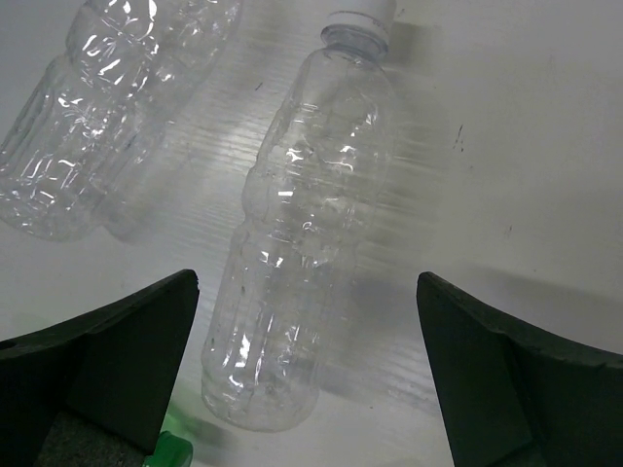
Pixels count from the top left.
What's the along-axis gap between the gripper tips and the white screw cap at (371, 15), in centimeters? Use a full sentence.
Projected onto the approach axis, the distance from the fingertips to the white screw cap at (371, 15) comes to 9.1 cm.
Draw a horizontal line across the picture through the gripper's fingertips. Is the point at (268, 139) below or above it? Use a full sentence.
In the picture, the point at (268, 139) is above the gripper's fingertips.
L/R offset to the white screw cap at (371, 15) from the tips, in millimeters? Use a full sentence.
Compared with the fingertips, the white screw cap at (371, 15) sits off to the side by 27 mm to the right.
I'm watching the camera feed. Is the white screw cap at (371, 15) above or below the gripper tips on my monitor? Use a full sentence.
The white screw cap at (371, 15) appears above the gripper tips in the frame.
